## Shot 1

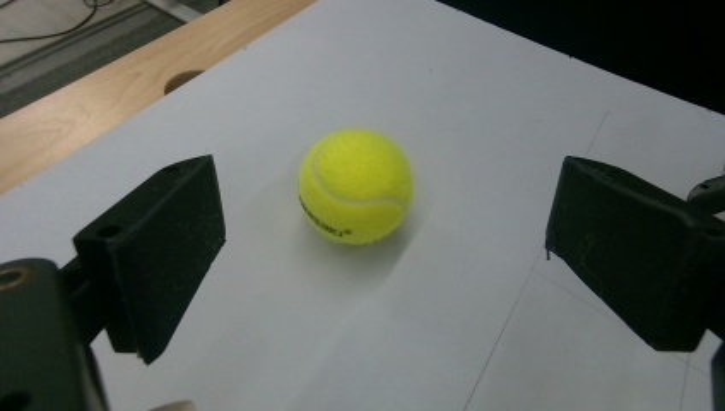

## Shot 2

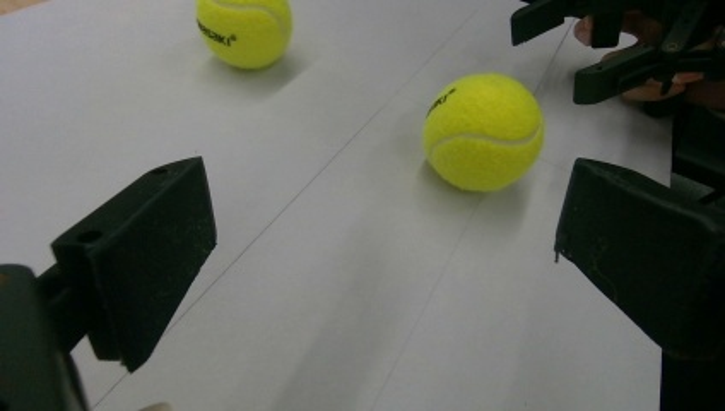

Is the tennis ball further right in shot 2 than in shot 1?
Yes.

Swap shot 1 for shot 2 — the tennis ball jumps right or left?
Right.

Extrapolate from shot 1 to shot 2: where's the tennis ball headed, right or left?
Right.

